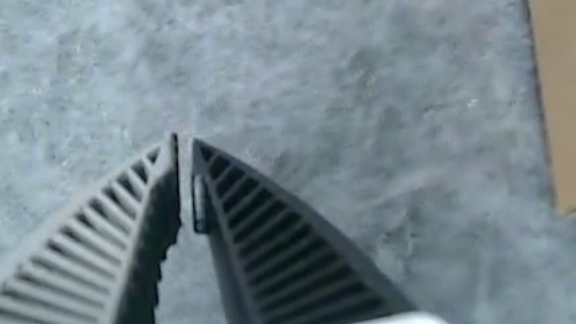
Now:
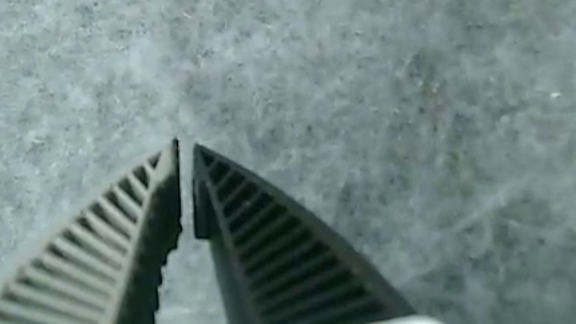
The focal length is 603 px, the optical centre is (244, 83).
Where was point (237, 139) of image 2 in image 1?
[188, 102]
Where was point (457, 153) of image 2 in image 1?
[384, 139]
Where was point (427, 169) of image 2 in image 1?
[356, 149]
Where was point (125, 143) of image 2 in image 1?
[79, 90]
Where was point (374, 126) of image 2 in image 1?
[314, 107]
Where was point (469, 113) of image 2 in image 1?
[398, 107]
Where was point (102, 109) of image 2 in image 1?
[62, 55]
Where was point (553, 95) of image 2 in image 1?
[472, 102]
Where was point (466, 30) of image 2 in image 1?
[405, 36]
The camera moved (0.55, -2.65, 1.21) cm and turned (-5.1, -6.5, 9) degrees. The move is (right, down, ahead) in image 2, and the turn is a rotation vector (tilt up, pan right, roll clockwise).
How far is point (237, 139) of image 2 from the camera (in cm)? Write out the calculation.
Match in image 1: (188, 102)
Lens distortion: small
Without the rotation = (188, 102) rotated by (5.1, 6.5, -9) degrees = (256, 52)
Shift in y = 52 − 139 = -87 px
Pixels from centre = 52 − 83 = -31 px
Depth = (focal length × move down − pixels from centre × move ahead) ÷ shift = (603 × (-2.65) − (-31) × 1.21) ÷ (-87) = (-1597.95 − (-37.51)) ÷ (-87) = -1560.44 ÷ (-87) = 17.9 cm
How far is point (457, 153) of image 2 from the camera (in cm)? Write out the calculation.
Match in image 1: (384, 139)
Lens distortion: small
Without the rotation = (384, 139) rotated by (5.1, 6.5, -9) degrees = (461, 58)
Shift in y = 58 − 153 = -95 px
Pixels from centre = 58 − 83 = -25 px
Depth = (focal length × move down − pixels from centre × move ahead) ÷ shift = (603 × (-2.65) − (-25) × 1.21) ÷ (-95) = (-1597.95 − (-30.25)) ÷ (-95) = -1567.7 ÷ (-95) = 16.5 cm
